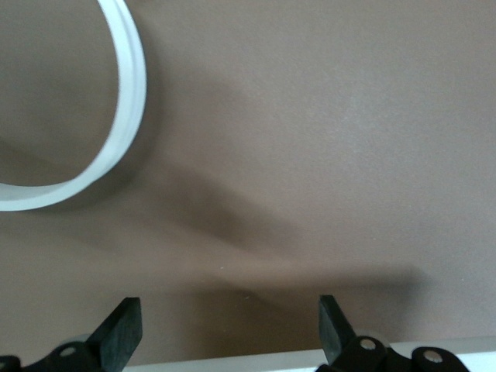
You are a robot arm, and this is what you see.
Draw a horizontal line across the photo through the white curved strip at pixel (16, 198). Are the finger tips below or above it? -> Below
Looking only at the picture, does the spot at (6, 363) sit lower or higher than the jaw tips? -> Lower
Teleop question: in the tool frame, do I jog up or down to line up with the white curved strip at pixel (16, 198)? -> Up
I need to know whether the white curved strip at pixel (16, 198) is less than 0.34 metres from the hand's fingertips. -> Yes
